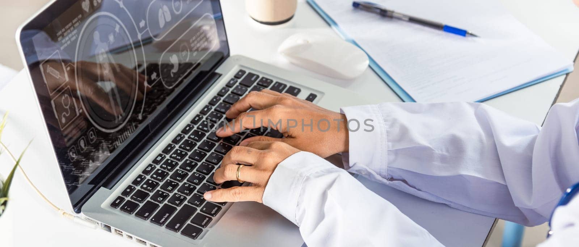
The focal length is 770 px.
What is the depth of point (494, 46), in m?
1.062
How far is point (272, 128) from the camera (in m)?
0.922
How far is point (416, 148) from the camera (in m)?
0.865
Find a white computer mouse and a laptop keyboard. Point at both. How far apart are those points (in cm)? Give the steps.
White computer mouse: pixel (325, 55), depth ≈ 101.9 cm
Laptop keyboard: pixel (194, 163), depth ≈ 87.2 cm
Offset in the image plane ≈ 20.7 cm
Depth offset = 101.9 − 87.2 = 14.7 cm
Total distance = √(offset in the image plane² + depth offset²) = √(20.7² + 14.7²) = 25.4 cm
